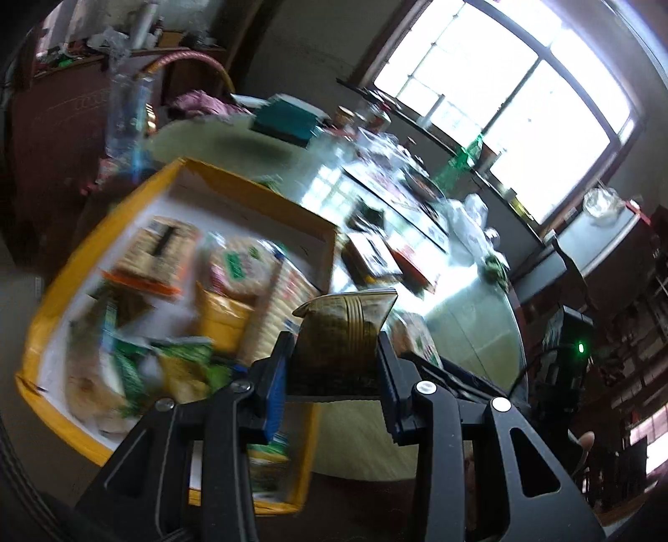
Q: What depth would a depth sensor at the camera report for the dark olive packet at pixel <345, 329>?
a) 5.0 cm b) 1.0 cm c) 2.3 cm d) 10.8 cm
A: d
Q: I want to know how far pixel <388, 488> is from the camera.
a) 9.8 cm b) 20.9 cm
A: b
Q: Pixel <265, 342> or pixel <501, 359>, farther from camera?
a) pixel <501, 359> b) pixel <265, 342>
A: a
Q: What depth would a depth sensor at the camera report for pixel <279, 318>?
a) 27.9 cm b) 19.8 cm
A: b
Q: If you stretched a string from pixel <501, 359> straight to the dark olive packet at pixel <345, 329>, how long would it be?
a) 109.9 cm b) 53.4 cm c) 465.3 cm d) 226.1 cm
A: b
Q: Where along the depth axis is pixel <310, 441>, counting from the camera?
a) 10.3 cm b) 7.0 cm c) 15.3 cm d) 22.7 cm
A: c
